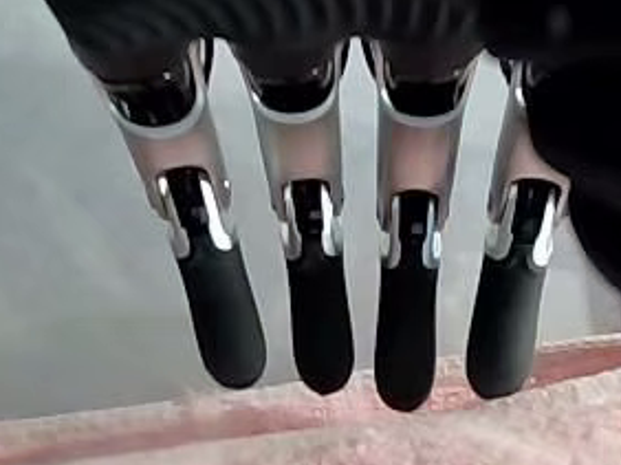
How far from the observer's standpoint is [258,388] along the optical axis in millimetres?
170

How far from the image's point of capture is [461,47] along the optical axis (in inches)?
3.78

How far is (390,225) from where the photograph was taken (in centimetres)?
14.6

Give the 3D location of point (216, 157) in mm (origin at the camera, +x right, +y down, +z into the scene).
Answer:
(-19, -15, 152)

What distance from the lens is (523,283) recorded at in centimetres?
14.8

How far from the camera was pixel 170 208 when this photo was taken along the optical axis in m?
0.150

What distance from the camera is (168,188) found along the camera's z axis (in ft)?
0.487

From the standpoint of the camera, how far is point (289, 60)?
0.334 feet

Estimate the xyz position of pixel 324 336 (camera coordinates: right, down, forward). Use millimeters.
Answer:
(3, 23, 152)

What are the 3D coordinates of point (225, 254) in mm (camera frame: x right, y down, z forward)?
(-18, 5, 150)

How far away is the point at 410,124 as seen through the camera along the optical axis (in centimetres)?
12.9

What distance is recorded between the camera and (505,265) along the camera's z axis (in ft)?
0.485
